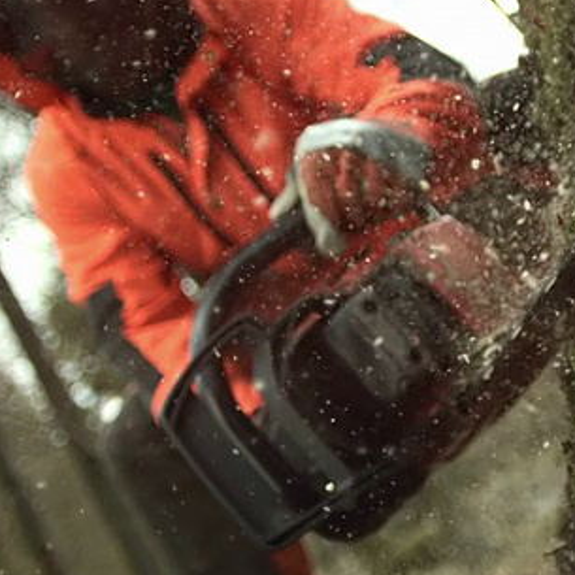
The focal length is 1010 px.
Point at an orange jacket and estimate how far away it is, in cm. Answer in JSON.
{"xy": [215, 142], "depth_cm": 126.5}
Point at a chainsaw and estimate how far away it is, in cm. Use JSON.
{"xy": [398, 344], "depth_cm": 107.0}
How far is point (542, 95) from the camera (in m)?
1.10
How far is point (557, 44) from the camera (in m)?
1.06
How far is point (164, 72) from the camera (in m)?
1.25
